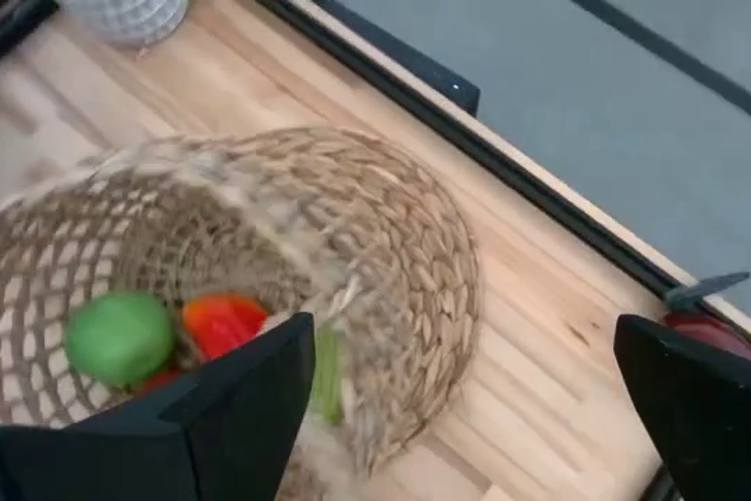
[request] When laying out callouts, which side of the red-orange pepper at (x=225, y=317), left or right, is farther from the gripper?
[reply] left
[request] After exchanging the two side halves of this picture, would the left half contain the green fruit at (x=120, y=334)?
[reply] no
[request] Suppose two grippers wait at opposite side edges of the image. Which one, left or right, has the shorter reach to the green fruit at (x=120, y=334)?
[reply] left
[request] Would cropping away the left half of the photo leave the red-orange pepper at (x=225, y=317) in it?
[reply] no
